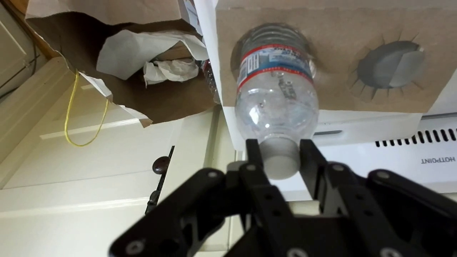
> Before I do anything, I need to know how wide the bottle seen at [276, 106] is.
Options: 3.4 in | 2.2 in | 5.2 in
2.2 in
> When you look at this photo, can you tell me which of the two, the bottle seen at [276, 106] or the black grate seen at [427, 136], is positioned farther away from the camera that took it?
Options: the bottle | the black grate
the black grate
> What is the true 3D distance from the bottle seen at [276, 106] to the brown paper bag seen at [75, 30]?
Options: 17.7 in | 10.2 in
17.7 in
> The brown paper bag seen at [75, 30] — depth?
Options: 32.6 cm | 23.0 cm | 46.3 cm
46.3 cm
